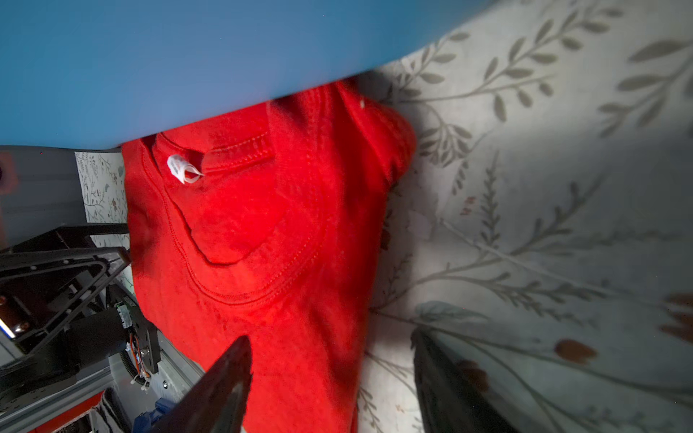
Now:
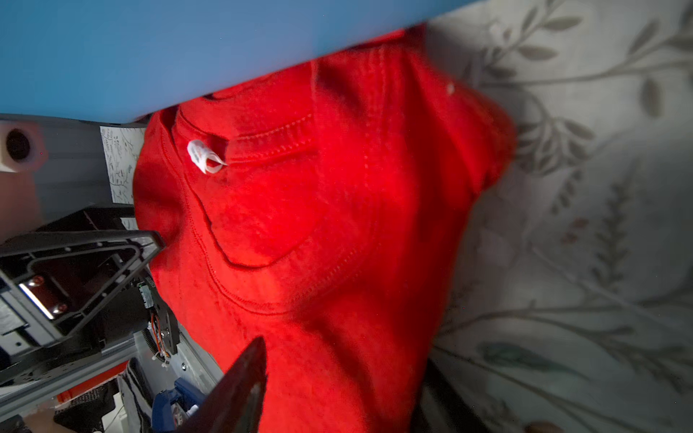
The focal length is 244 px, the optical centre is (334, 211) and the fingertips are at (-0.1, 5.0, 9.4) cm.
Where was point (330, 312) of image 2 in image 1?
[296, 293]
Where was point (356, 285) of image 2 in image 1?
[315, 265]
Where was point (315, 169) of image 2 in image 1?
[274, 171]
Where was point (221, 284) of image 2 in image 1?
[201, 285]
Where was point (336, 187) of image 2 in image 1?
[290, 182]
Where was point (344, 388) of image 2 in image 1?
[310, 358]
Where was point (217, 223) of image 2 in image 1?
[197, 228]
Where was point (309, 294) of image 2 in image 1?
[278, 280]
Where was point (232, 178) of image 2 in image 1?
[208, 185]
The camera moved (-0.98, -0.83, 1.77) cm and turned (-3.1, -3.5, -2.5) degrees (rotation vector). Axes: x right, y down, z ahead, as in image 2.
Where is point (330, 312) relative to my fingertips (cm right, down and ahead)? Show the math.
In image 1: (296, 293)
Lens distortion: small
With the camera's turn undone = (296, 293) rotated by (3.1, 3.5, 2.5) degrees = (308, 277)
Disparity in y = 277 − 312 = -35 px
Pixels from centre = 277 − 211 = 66 px
Depth = (focal length × move down − pixels from centre × move ahead) ÷ disparity = (244 × (-0.83) − 66 × 1.77) ÷ (-35) = (-202.52 − 116.82) ÷ (-35) = -319.34 ÷ (-35) = 9.1 cm
Right of the camera ≈ -0.1 cm
Down from the camera ≈ 3.6 cm
From the fingertips = (right, down, depth) − fingertips = (-0.1, 3.6, 9.1) − (-0.1, 5.0, 9.4) = (0.0, -1.4, -0.3) cm
Would closing now pinch that exact spot? maybe
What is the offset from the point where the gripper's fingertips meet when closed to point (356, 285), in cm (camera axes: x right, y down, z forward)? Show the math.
In image 1: (315, 265)
Lens distortion: small
With the camera's turn undone = (315, 265) rotated by (3.1, 3.5, 2.5) degrees = (328, 251)
Disparity in y = 251 − 285 = -34 px
Pixels from centre = 251 − 211 = 40 px
Depth = (focal length × move down − pixels from centre × move ahead) ÷ disparity = (244 × (-0.83) − 40 × 1.77) ÷ (-34) = (-202.52 − 70.8) ÷ (-34) = -273.32 ÷ (-34) = 8.0 cm
Right of the camera = (x − centre x) × depth ÷ focal length = (356 − 334) × 8.0 ÷ 244 = 0.7 cm
Down from the camera = (y − centre y) × depth ÷ focal length = (285 − 211) × 8.0 ÷ 244 = 2.4 cm
From the fingertips = (right, down, depth) − fingertips = (0.7, 2.4, 8.0) − (-0.1, 5.0, 9.4) = (0.8, -2.6, -1.4) cm
Would closing now pinch that exact spot? no
